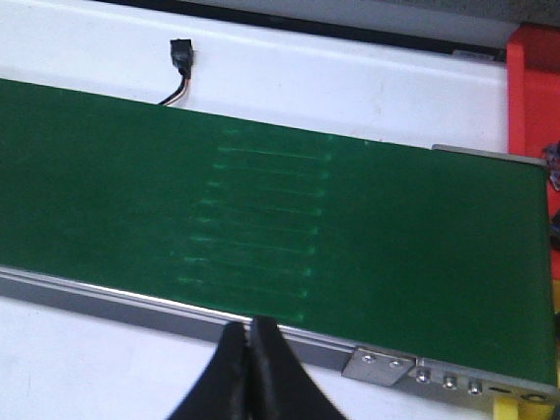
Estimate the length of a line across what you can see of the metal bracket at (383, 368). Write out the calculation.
True size ~ 3.4 cm
Edge pixels: (349, 361), (406, 373)
Apparent size = sqrt((406 - 349)**2 + (373 - 361)**2) = 58 px
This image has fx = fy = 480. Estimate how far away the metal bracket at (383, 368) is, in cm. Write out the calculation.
Distance from the camera = focal length * true size / apparent size = 480 * 3.4 / 58 = 28.1 cm
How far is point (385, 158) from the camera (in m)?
0.335
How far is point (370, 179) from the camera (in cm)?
32.8
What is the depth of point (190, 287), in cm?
29.6
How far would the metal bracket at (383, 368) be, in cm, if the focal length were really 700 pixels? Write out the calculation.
Distance from the camera = focal length * true size / apparent size = 700 * 3.4 / 58 = 41.0 cm
